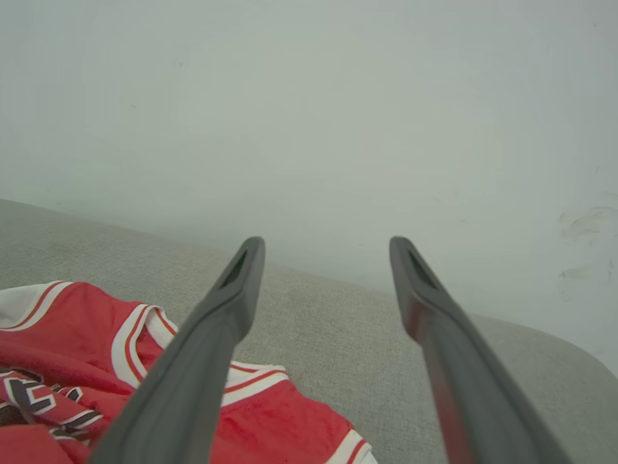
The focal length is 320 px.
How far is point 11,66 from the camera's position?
2.190 feet

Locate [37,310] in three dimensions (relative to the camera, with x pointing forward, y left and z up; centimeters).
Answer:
(28.1, 24.0, -6.9)

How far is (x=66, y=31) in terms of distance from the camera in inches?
23.77

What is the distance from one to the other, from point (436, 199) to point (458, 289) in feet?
0.59

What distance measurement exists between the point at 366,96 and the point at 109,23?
1.626 feet

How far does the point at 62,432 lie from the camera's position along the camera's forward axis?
18.7cm

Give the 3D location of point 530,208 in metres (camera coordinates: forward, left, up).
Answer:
(0.500, -0.368, 0.039)

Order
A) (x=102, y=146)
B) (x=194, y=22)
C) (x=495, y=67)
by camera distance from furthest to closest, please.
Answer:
(x=102, y=146) > (x=194, y=22) > (x=495, y=67)

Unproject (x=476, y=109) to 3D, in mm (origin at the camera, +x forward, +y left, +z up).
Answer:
(471, -260, 191)

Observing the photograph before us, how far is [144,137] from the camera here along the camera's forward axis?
643 millimetres

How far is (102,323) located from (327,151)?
0.41m

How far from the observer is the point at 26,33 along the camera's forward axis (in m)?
0.63

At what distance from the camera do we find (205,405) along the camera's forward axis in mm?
66

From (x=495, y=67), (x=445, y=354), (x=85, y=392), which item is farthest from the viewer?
(x=495, y=67)

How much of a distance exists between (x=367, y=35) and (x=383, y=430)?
20.30 inches

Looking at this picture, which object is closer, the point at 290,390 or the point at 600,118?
the point at 290,390

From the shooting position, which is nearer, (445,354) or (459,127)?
(445,354)

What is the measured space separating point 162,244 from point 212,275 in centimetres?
12.1

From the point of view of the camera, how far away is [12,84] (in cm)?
68.5

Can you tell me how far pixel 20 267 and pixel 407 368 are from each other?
0.43 meters

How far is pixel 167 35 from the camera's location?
21.92 inches

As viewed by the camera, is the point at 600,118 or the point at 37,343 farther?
the point at 600,118

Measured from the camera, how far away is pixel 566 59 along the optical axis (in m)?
0.42
